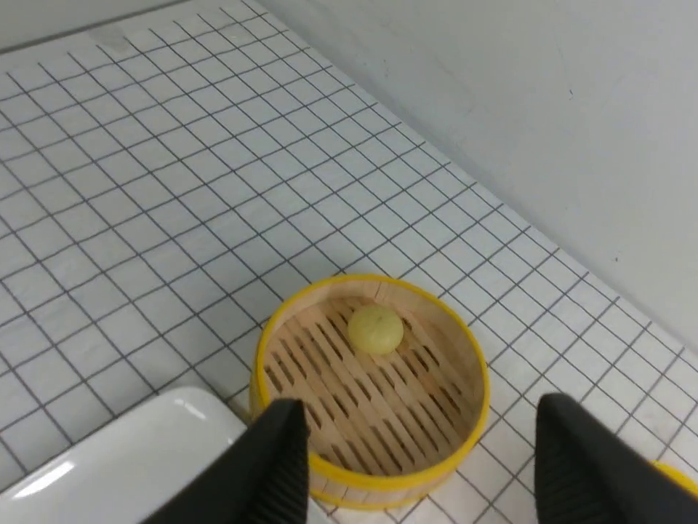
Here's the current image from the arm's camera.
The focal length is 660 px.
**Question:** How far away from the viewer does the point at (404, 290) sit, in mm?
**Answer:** Around 678 millimeters.

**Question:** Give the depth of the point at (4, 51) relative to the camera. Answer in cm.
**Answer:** Depth: 93.4 centimeters.

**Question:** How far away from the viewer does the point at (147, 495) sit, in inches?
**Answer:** Around 22.2 inches.

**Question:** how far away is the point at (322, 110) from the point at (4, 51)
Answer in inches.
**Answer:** About 17.0 inches, straight-line.

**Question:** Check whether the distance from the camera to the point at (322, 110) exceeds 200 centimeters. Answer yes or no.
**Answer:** No.

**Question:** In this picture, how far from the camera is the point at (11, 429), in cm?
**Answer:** It's about 59.2 centimeters away.

